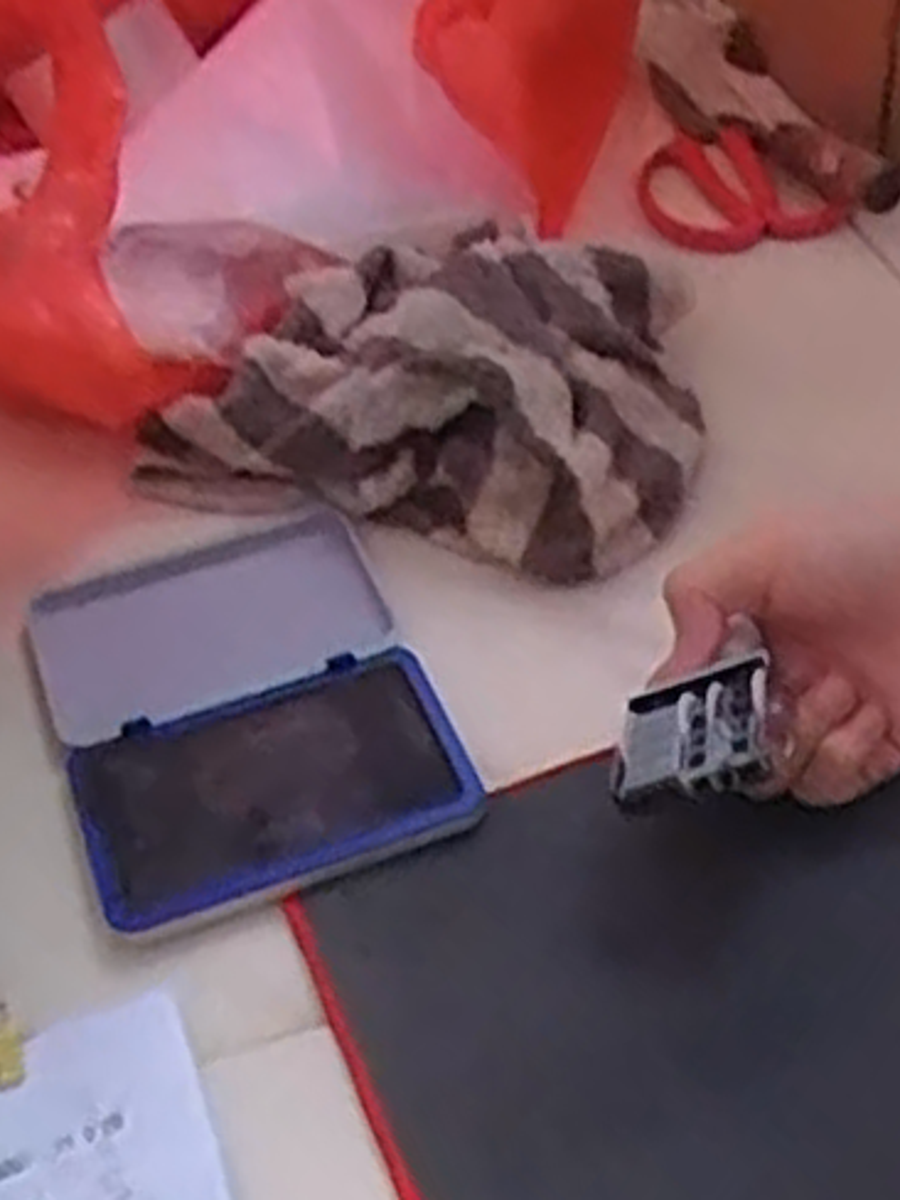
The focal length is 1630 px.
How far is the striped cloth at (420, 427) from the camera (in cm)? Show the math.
Edges: (158, 413), (674, 524)
Actual size: about 21.2 cm
Size in the image = sqrt((674 - 158)^2 + (524 - 413)^2) = 528 px
Distance = focal length * actual size / size in the image = 1630 * 21.2 / 528 = 65.4 cm
